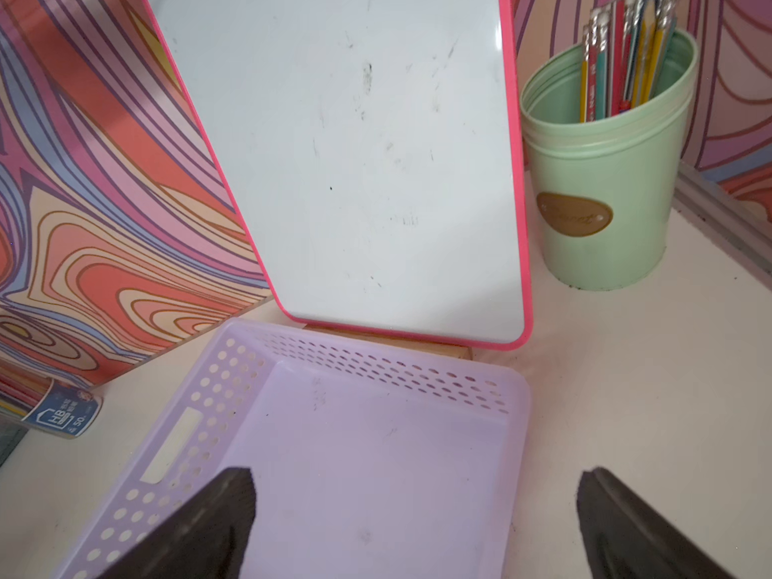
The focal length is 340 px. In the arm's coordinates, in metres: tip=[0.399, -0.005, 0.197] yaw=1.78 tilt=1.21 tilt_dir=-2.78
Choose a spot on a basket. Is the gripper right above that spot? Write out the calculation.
Basket: pixel (379, 442)
Spot straight below the gripper: (526, 558)
Gap right in the image ≈ -0.119 m
Gap up in the image ≈ 0.086 m
Image right, in the arm's axes = (cos(yaw), sin(yaw)) = (cos(1.78), sin(1.78)) = (-0.208, 0.978)
Image up, in the arm's axes = (-sin(yaw), cos(yaw)) = (-0.978, -0.208)
Move = gap right · image right + gap up · image up = -0.119 · (-0.208, 0.978) + 0.086 · (-0.978, -0.208) = (-0.059, -0.134) m
New position = tip + move = (0.399, -0.005) + (-0.059, -0.134) = (0.340, -0.139) m
Length of the move = √((-0.059)² + (-0.134)²) = 0.146 m
Lined up (within 0.02 m)? 0.146 ≥ 0.02, so no
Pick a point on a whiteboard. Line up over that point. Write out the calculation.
Whiteboard: pixel (353, 99)
Spot straight below the gripper: (526, 558)
Gap right in the image ≈ -0.038 m
Gap up in the image ≈ 0.215 m
Image right, in the arm's axes = (cos(yaw), sin(yaw)) = (cos(1.78), sin(1.78)) = (-0.208, 0.978)
Image up, in the arm's axes = (-sin(yaw), cos(yaw)) = (-0.978, -0.208)
Move = gap right · image right + gap up · image up = -0.038 · (-0.208, 0.978) + 0.215 · (-0.978, -0.208) = (-0.202, -0.082) m
New position = tip + move = (0.399, -0.005) + (-0.202, -0.082) = (0.197, -0.087) m
Length of the move = √((-0.202)² + (-0.082)²) = 0.218 m
Lined up before the move (within 0.02 m)? 0.218 ≥ 0.02, so no
